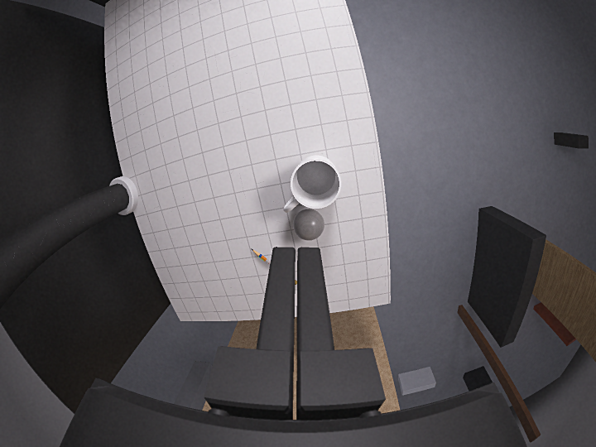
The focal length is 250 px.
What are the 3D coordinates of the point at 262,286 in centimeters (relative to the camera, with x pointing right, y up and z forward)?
(-7.8, -14.0, 52.5)

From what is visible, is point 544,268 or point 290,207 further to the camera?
point 544,268

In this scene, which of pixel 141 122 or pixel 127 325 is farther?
pixel 127 325

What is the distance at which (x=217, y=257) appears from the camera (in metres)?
0.510

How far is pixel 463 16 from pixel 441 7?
16.4 centimetres

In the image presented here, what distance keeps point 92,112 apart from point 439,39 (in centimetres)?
172.6

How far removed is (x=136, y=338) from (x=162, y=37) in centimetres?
74.0

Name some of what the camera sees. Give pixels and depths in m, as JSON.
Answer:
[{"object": "mug", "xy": [314, 184], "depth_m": 0.437}, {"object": "ball", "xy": [308, 224], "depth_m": 0.410}]

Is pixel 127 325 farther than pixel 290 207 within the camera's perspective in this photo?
Yes

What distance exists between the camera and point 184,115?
1.352 ft

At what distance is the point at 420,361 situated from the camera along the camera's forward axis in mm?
1838

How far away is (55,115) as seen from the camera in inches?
12.72

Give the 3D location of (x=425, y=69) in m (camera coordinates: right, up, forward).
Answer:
(0.740, 0.899, 1.096)

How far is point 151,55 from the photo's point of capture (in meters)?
0.368

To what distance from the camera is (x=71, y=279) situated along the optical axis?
362mm

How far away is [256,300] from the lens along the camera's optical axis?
54.0 centimetres

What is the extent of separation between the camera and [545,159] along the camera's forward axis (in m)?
1.146

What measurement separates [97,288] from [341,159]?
0.618 meters
